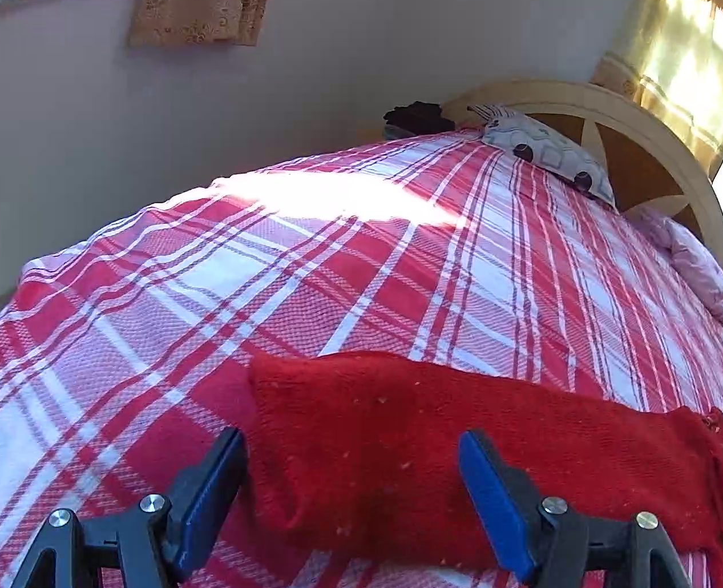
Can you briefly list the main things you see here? Bed, red cloth item, pillow, headboard, curtain, gripper fingers
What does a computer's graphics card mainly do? It processes and produces the images shown on the screen.
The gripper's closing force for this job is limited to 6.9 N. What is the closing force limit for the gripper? 6.9 N
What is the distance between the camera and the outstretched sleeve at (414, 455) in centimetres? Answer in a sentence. From the look of it, the outstretched sleeve at (414, 455) is 12.4 cm from the camera.
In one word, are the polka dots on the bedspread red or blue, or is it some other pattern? Plaid
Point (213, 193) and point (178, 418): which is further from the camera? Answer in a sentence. Between point (213, 193) and point (178, 418), the greater distance from the camera belongs to point (213, 193).
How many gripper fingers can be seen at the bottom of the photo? There are two gripper fingers.
